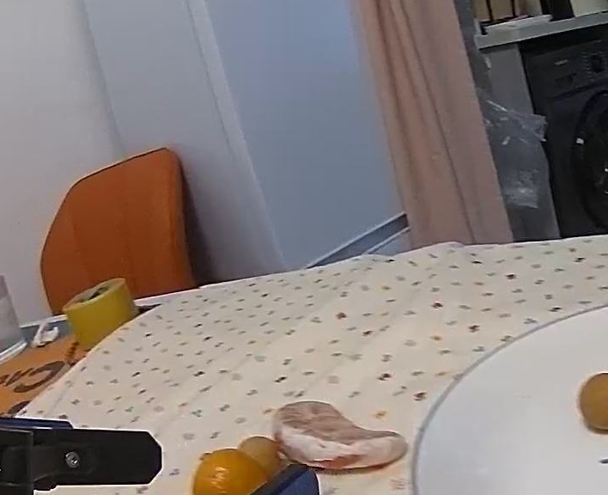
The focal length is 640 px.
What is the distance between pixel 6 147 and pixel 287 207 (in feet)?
2.401

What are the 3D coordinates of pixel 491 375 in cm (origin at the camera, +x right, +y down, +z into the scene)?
(8.7, 6.0, 28.7)

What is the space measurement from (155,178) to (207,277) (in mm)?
239

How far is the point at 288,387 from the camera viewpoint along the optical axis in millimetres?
427

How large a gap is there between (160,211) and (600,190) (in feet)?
4.150

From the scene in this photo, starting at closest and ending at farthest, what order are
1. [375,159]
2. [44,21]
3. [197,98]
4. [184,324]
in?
[184,324]
[197,98]
[375,159]
[44,21]

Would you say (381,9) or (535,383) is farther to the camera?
(381,9)

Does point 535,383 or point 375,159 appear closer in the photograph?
point 535,383

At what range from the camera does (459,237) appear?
1.350 metres

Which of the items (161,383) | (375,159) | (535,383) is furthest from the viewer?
(375,159)

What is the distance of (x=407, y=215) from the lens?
135.0 centimetres

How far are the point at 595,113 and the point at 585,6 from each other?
37.1 cm

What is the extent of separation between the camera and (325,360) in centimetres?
44.6

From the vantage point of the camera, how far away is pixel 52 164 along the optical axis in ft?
4.773

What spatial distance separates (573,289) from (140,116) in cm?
115.7

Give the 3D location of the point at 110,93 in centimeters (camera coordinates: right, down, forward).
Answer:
(-47.6, -36.9, 146.6)

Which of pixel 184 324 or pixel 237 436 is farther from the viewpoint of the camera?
pixel 184 324

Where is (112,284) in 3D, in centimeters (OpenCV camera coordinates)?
(-22.0, 3.6, 71.2)

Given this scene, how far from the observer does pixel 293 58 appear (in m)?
1.183

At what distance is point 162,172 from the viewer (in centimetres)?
127.3

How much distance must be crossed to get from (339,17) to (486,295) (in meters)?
0.929

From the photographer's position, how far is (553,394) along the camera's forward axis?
11.11 inches

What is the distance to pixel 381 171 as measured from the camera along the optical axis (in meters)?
1.318
